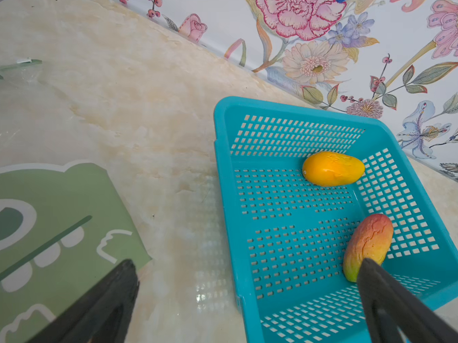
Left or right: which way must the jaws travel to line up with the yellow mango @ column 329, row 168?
right

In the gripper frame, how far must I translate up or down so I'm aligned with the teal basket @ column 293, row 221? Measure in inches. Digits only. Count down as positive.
6.8

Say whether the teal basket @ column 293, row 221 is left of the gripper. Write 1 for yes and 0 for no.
0

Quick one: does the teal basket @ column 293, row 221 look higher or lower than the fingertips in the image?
higher

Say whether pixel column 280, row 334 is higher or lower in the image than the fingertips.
lower

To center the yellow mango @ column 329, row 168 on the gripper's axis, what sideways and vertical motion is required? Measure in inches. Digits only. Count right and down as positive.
(5.2, 4.5)

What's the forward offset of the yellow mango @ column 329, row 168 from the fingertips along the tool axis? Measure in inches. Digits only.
10.0

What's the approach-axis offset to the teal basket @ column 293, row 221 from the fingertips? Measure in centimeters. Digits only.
20.3

